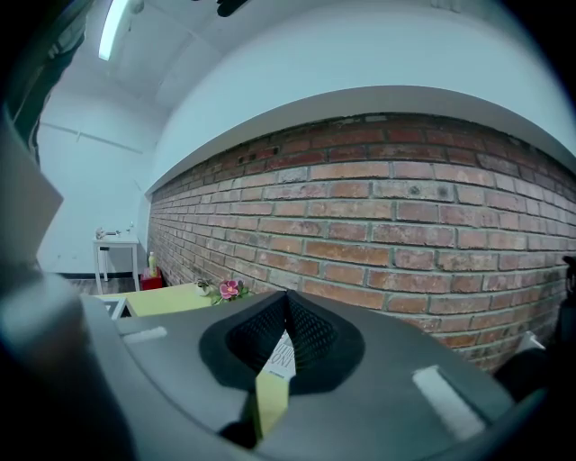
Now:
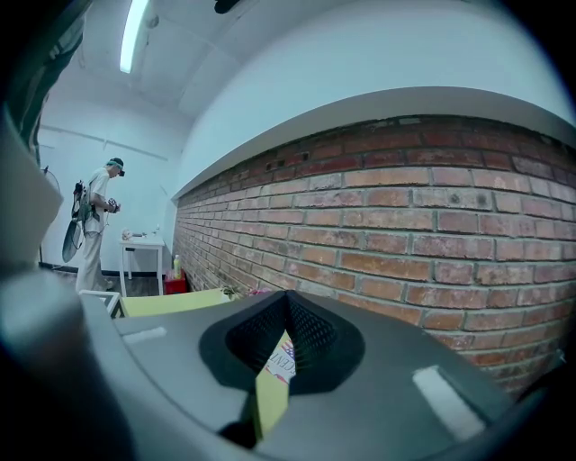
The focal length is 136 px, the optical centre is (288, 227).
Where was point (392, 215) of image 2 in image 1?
[353, 206]
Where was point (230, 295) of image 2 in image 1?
[205, 288]
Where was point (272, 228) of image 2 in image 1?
[243, 220]
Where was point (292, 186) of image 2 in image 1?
[261, 179]
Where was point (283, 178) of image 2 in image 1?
[254, 172]
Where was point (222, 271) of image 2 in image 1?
[197, 265]
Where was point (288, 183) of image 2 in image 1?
[258, 176]
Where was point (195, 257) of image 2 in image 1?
[170, 254]
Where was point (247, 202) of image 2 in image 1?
[219, 195]
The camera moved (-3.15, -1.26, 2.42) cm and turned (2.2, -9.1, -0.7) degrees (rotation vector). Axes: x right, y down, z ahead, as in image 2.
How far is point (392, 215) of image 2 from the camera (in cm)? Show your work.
Same point in image 1: (353, 206)
Lens distortion: too large to triangulate
Depth by eye ≈ 29.0 cm
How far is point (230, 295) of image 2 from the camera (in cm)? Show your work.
Same point in image 1: (205, 288)
Lens distortion: too large to triangulate
Depth by eye ≈ 50.2 cm
